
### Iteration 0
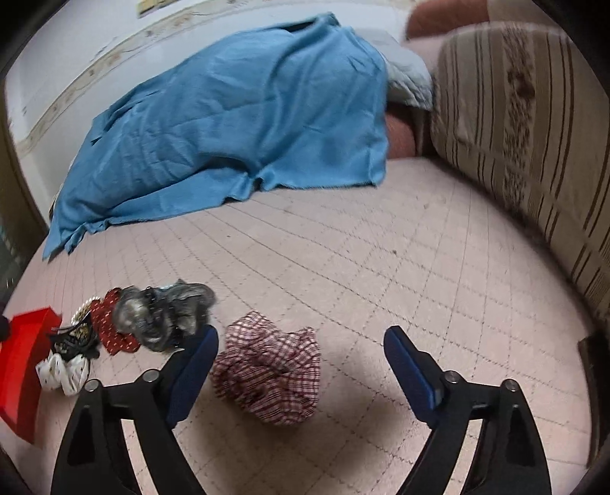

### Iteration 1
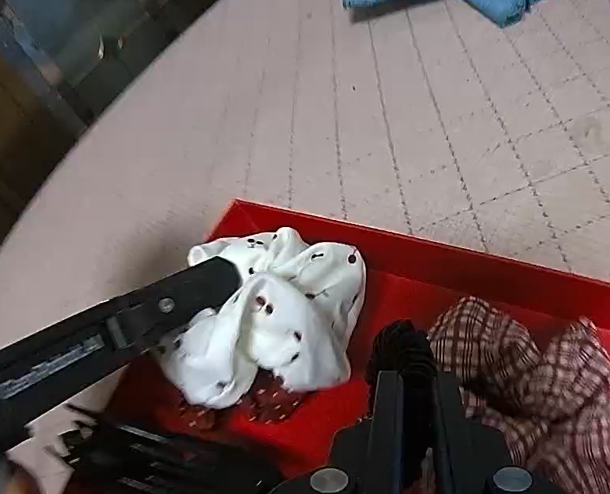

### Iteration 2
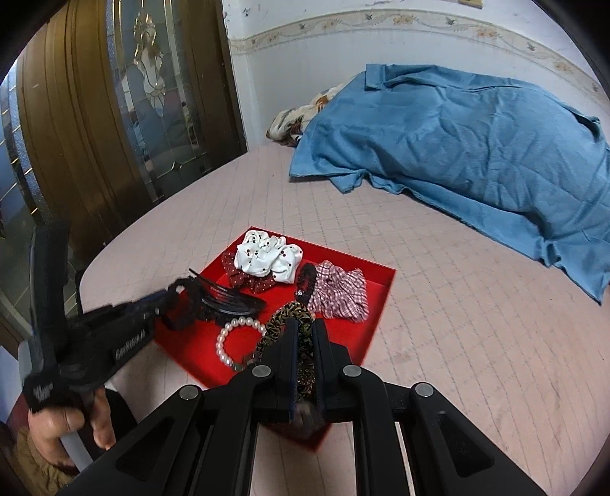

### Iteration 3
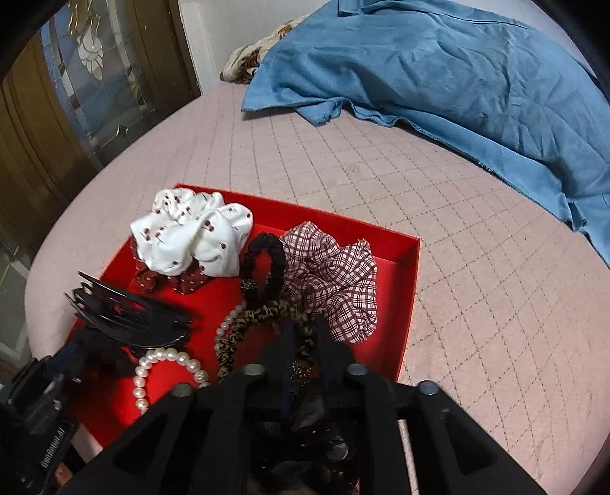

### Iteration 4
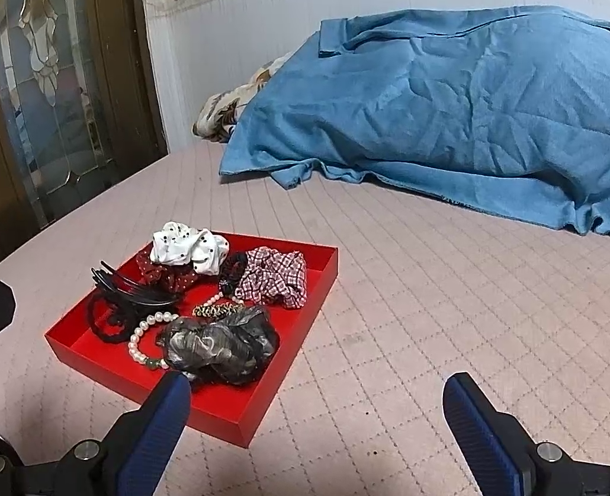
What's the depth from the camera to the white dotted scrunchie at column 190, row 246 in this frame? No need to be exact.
37 centimetres.
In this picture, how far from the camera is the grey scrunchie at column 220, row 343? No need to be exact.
24 centimetres.
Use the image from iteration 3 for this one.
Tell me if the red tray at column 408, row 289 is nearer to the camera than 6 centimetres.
No.
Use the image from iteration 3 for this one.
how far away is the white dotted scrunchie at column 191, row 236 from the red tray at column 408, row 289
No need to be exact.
14 centimetres.
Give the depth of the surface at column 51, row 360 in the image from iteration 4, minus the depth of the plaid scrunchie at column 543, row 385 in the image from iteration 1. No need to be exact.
17 centimetres.
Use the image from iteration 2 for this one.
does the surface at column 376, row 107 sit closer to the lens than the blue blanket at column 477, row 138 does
No.
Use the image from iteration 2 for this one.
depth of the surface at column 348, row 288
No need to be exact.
28 centimetres.
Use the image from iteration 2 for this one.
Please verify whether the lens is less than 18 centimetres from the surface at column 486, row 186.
No.
